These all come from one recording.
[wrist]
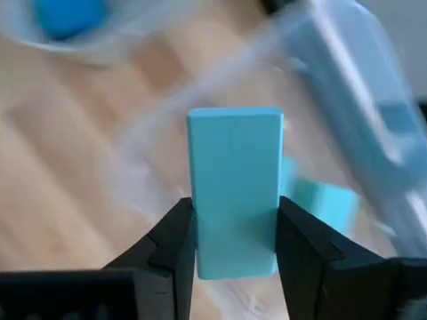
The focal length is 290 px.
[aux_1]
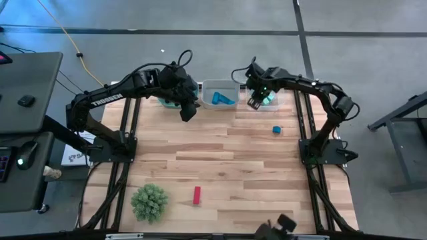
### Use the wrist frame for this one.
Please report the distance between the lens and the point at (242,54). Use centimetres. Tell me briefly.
The point at (242,54) is at a depth of 21 cm.

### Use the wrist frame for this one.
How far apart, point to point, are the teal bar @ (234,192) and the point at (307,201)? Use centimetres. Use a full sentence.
The distance of the teal bar @ (234,192) from the point at (307,201) is about 12 cm.

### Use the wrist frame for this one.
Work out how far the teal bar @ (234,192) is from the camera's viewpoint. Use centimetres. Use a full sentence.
Looking through the camera, the teal bar @ (234,192) is about 9 cm away.

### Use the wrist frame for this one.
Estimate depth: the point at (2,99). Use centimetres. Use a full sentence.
The point at (2,99) lies at roughly 18 cm from the camera.

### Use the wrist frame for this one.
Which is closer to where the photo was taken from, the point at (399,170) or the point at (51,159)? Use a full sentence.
Of the point at (399,170) and the point at (51,159), nearest the camera position is the point at (51,159).

